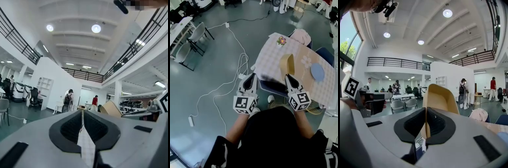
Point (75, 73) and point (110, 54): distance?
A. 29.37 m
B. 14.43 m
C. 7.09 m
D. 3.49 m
D
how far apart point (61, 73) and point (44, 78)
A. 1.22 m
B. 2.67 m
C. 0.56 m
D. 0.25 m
A
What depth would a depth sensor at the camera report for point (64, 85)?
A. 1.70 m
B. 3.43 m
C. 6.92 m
B
